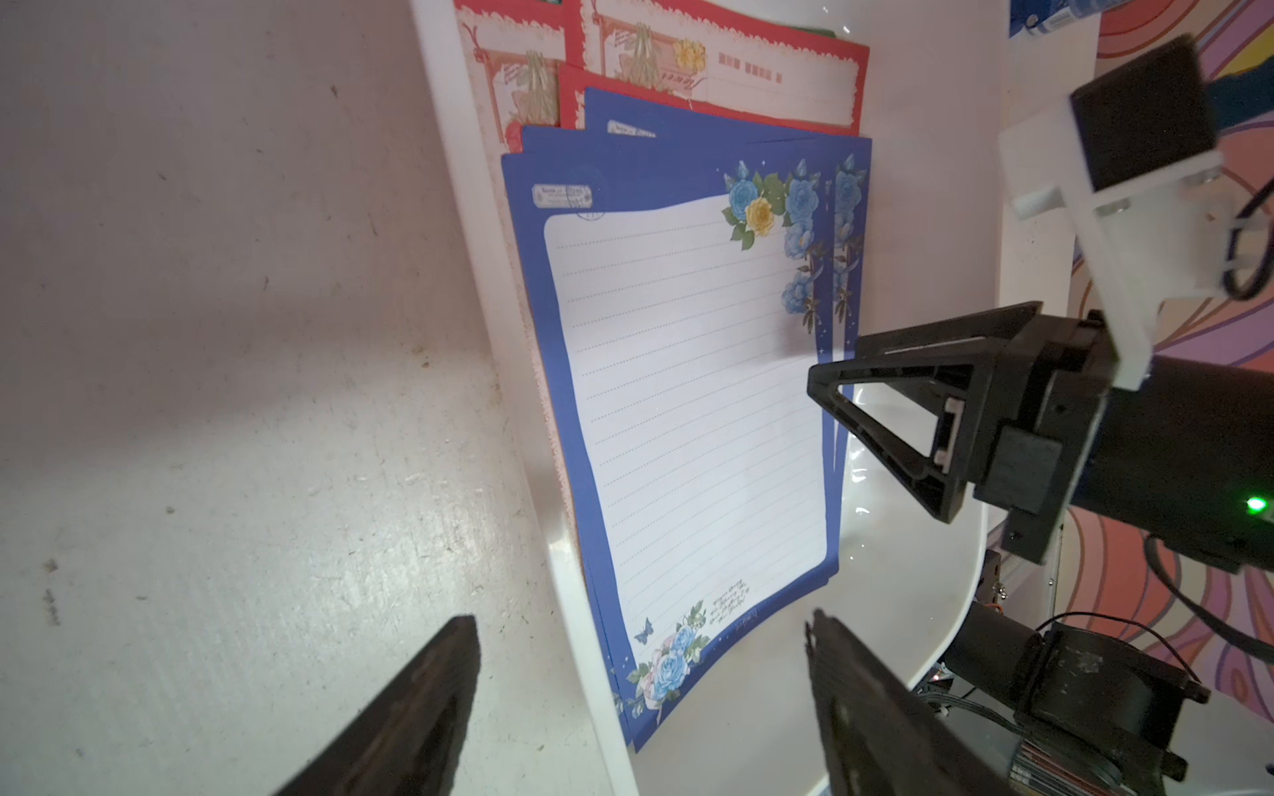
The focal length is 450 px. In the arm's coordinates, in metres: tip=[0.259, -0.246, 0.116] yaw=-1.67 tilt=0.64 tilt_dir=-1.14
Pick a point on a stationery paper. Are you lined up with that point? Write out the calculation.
Stationery paper: at (687, 48)
Where the gripper would land, going straight down: (504, 490)
Offset right in the picture: about 0.084 m
Offset up in the picture: about 0.169 m
Picture right, in the arm's axes = (cos(yaw), sin(yaw)) = (cos(-1.67), sin(-1.67)) = (-0.099, -0.995)
Picture up, in the arm's axes = (-sin(yaw), cos(yaw)) = (0.995, -0.099)
Move = offset right * picture right + offset up * picture up = 0.084 * (-0.099, -0.995) + 0.169 * (0.995, -0.099) = (0.160, -0.100) m
Target = tip + move = (0.259, -0.246) + (0.160, -0.100) = (0.419, -0.346) m
Distance to move = sqrt(0.160^2 + (-0.100)^2) = 0.189 m
Lined up (within 0.02 m)? 0.189 >= 0.02, so no
